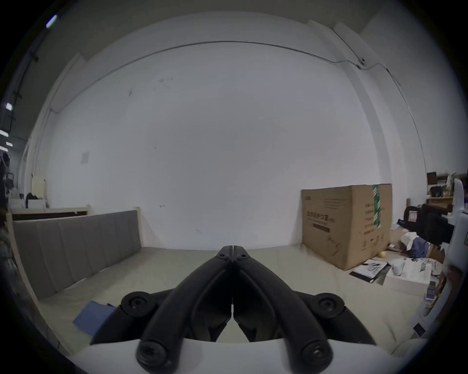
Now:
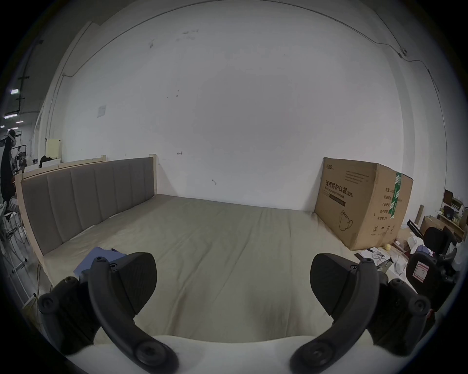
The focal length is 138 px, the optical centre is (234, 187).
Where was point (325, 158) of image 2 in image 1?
[302, 191]
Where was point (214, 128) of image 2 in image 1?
[193, 179]
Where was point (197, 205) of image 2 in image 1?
[185, 256]
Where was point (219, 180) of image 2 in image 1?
[203, 229]
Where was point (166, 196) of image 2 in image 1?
[153, 249]
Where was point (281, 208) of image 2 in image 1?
[269, 247]
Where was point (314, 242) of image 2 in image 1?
[306, 273]
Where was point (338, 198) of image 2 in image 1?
[322, 226]
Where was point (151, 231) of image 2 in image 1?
[143, 286]
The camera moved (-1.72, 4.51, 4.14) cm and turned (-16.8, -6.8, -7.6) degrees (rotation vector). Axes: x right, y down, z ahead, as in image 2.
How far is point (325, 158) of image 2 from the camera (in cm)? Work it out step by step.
Match in image 1: (302, 191)
Lens distortion: too large to triangulate
Depth ≈ 102.1 cm
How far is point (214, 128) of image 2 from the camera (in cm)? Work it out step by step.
Match in image 1: (193, 179)
Lens distortion: small
With the camera's turn undone = (193, 179) rotated by (16.8, 6.8, 7.6) degrees = (212, 133)
Parallax in y = 133 - 128 = 5 px, too small to triangulate
Depth ≈ 107.4 cm
